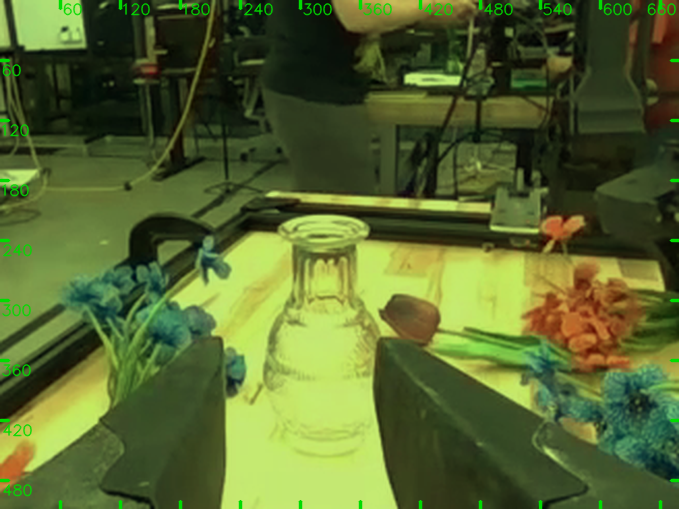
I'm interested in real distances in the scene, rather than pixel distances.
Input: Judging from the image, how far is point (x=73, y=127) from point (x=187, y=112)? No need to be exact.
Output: 5 feet
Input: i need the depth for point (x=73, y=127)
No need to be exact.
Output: 18 feet
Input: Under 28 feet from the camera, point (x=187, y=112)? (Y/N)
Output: Y
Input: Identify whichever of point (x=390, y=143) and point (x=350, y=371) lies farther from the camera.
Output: point (x=390, y=143)
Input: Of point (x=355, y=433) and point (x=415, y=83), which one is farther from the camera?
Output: point (x=415, y=83)
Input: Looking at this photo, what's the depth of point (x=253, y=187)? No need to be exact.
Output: 15 feet
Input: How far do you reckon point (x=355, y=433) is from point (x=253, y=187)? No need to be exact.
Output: 14 feet
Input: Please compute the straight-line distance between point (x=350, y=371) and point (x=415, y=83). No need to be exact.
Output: 6 feet
